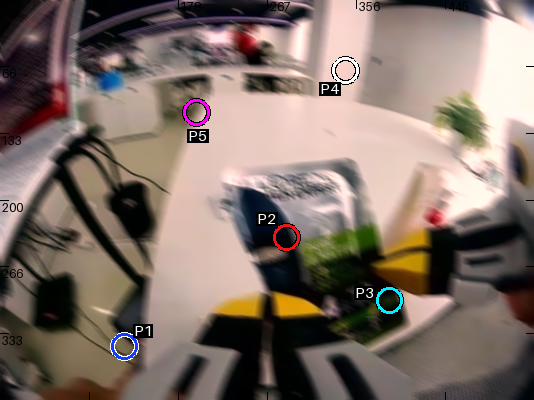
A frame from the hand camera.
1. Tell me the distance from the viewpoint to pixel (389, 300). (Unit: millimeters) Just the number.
125
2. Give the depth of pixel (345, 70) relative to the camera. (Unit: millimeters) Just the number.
2302
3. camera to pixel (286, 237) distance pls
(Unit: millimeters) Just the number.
134
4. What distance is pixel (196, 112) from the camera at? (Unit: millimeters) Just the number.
3036
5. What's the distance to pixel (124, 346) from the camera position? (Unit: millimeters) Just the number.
608
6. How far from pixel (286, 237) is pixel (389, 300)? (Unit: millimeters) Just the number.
100
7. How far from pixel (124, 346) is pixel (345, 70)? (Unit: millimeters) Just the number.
3536
